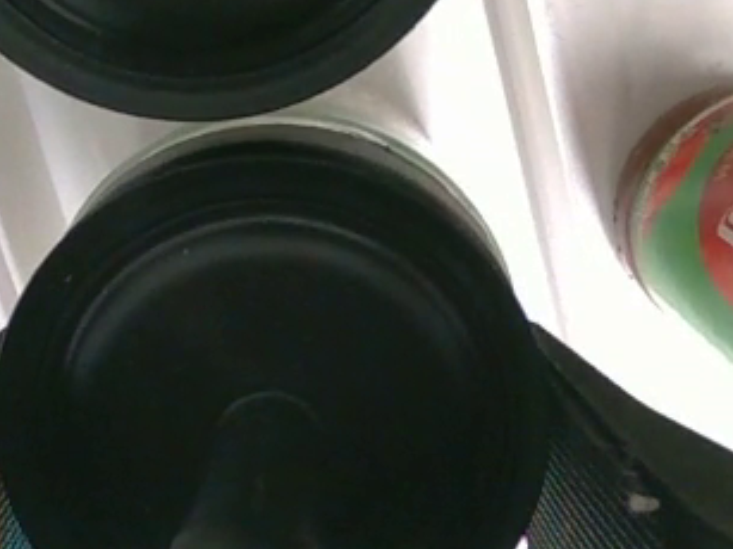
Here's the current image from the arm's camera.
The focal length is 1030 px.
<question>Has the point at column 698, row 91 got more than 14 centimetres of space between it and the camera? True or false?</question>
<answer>true</answer>
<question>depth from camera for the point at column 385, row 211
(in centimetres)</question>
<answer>10.6 centimetres</answer>
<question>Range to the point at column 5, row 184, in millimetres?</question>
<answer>215 millimetres</answer>
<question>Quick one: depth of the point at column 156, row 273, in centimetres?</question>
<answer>10.4 centimetres</answer>
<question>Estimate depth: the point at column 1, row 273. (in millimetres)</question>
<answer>221 millimetres</answer>
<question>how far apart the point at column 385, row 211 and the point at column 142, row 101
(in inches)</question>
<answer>1.1 inches</answer>
